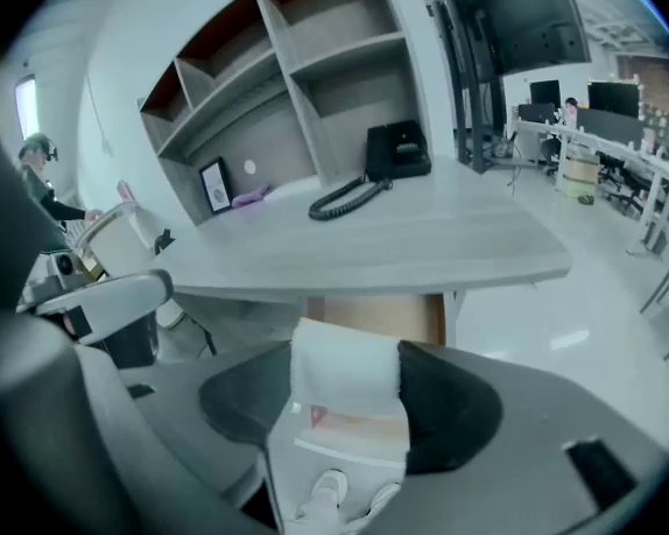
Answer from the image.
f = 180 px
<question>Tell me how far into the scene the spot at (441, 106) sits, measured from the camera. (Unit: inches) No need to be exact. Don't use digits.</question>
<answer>Eleven inches</answer>
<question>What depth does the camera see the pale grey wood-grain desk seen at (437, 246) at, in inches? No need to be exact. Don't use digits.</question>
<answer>Five inches</answer>
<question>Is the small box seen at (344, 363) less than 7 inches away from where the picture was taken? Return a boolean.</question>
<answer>True</answer>
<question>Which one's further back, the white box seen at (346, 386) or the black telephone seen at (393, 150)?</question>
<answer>The black telephone</answer>
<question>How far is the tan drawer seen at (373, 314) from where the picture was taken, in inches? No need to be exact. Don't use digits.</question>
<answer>Ten inches</answer>
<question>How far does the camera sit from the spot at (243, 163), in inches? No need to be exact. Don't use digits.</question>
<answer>Twenty-one inches</answer>
